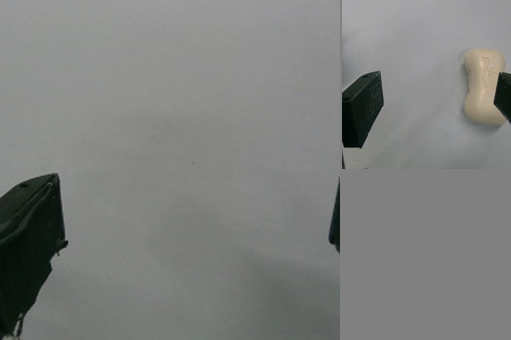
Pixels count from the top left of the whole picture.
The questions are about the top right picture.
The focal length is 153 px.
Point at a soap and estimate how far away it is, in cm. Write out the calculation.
Pixel: (485, 89)
Edge pixels: (484, 48), (484, 124)
Span in pixels = 124 - 48 = 76 px
Actual span ~ 8.8 cm
Distance from the camera = focal length * actual span / span in pixels = 153 * 8.8 / 76 = 17.7 cm
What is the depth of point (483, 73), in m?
0.17
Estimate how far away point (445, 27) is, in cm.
23.0
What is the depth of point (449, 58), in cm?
21.2
